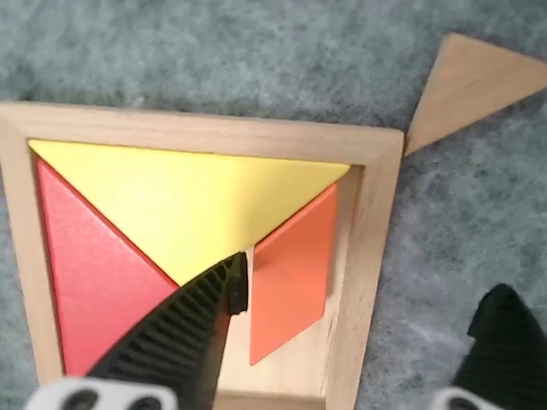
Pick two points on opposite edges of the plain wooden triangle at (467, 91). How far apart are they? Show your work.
Actual size ≈ 2.4 cm
Endpoints: (443, 41), (480, 119)
Apparent size = √((480 − 443)² + (119 − 41)²) = 86 px
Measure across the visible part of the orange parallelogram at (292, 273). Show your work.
Actual size ≈ 2.6 cm
Endpoints: (253, 269), (329, 277)
Apparent size = √((329 − 253)² + (277 − 269)²) = 76 px
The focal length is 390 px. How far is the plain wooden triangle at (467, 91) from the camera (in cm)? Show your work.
Depth = focal length × actual size / apparent size = 390 × 2.4 / 86 = 10.9 cm
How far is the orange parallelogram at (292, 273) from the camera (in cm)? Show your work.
Depth = focal length × actual size / apparent size = 390 × 2.6 / 76 = 13.3 cm
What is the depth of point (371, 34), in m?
0.113
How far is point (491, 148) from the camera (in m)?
0.122
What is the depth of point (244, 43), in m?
0.115
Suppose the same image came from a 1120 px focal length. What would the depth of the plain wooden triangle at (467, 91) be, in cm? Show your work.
Depth = focal length × actual size / apparent size = 1120 × 2.4 / 86 = 31.3 cm
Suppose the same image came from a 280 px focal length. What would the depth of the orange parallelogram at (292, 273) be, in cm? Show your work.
Depth = focal length × actual size / apparent size = 280 × 2.6 / 76 = 9.6 cm
